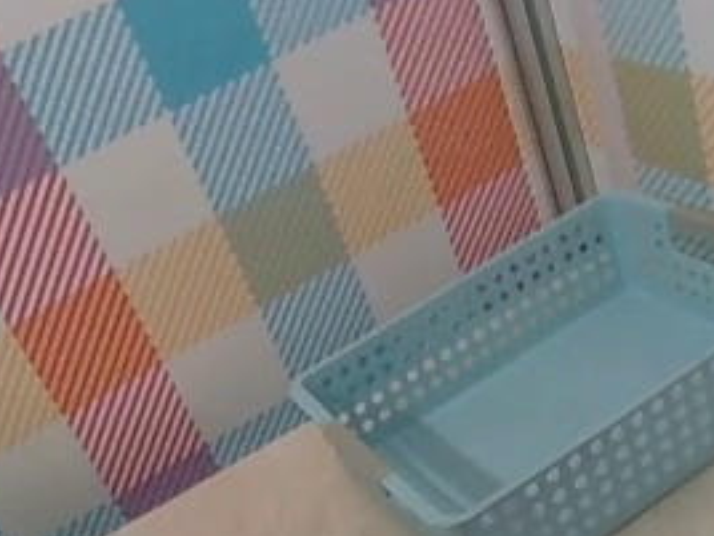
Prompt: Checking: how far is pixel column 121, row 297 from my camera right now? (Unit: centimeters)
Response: 78.5 cm

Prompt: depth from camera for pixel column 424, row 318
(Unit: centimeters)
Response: 74.4 cm

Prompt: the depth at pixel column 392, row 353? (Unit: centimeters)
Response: 73.6 cm

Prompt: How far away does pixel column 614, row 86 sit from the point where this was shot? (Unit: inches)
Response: 31.7 in

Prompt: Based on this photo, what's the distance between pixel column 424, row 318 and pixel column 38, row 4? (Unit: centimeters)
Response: 33.7 cm

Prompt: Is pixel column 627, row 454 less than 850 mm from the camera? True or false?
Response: true

